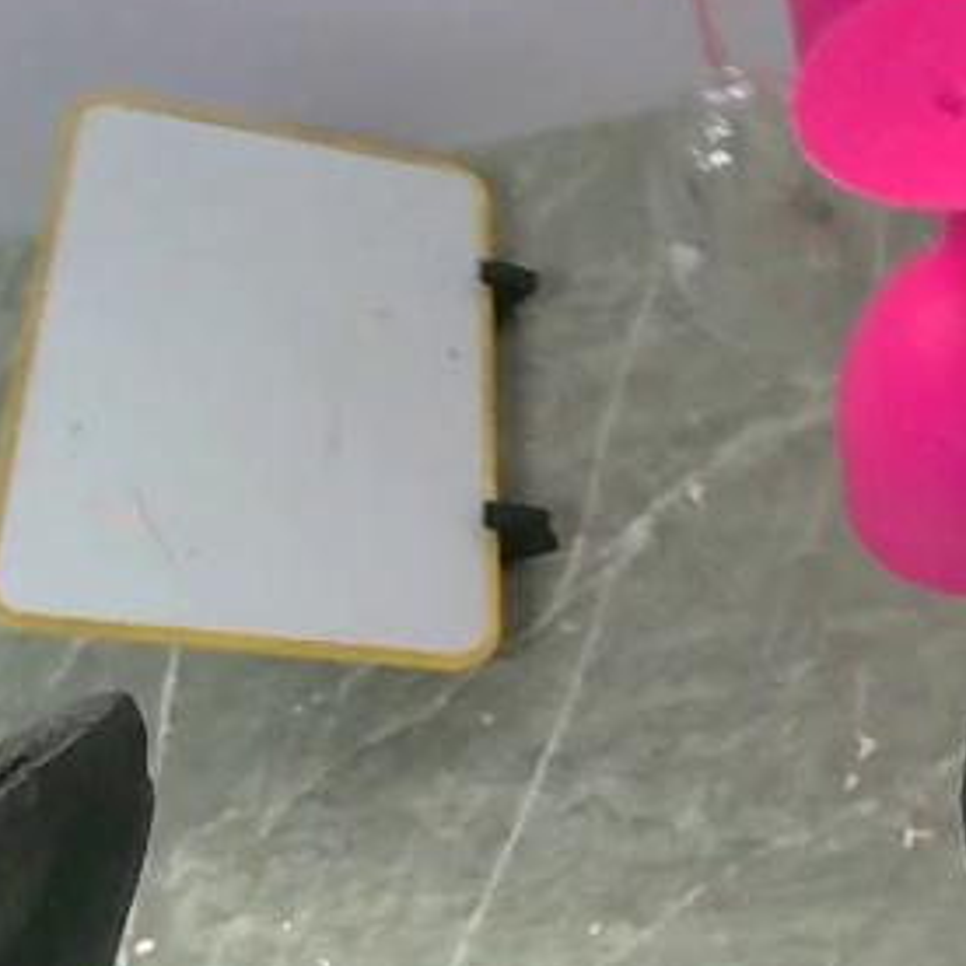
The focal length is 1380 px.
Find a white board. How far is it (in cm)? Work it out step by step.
Pixel: (250, 414)
Edges: (22, 357), (491, 412)
Span in the image = √((491 - 22)² + (412 - 357)²) = 472 px
Actual span ≈ 20.8 cm
Depth = focal length × actual span / span in the image = 1380 × 20.8 / 472 = 60.8 cm
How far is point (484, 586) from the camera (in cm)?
60.7
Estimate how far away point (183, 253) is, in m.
0.65
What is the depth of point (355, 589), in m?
0.58
